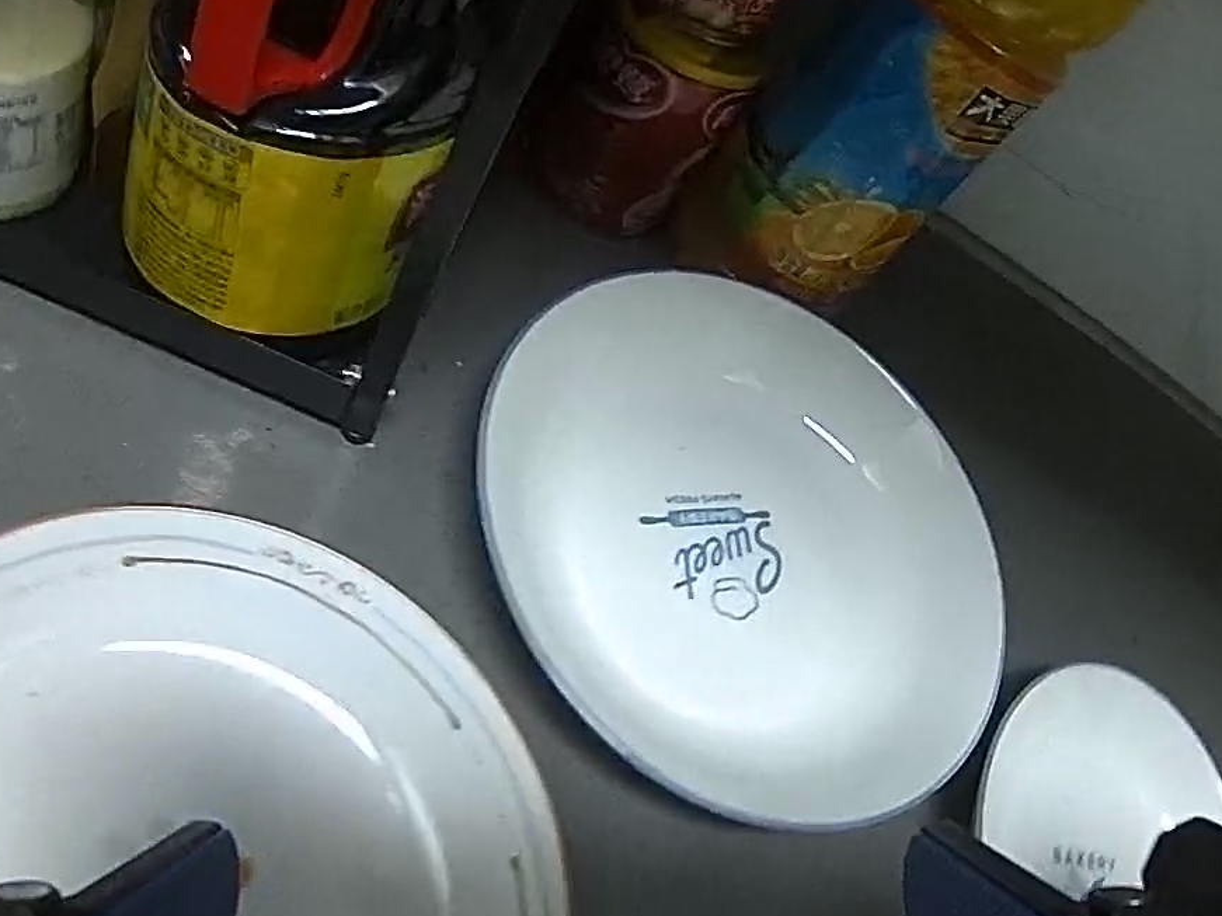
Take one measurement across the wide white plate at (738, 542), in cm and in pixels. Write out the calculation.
Actual span ~ 19.3 cm
Opposite edges: (550, 310), (933, 789)
Apparent span = sqrt((933 - 550)**2 + (789 - 310)**2) = 613 px
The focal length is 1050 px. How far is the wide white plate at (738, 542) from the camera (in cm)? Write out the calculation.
Distance from the camera = focal length * actual span / apparent span = 1050 * 19.3 / 613 = 33.1 cm
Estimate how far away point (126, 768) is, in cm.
24.3
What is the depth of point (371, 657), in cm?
26.5
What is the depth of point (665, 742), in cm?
30.3
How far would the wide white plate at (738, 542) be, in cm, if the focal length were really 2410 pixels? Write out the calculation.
Distance from the camera = focal length * actual span / apparent span = 2410 * 19.3 / 613 = 75.9 cm
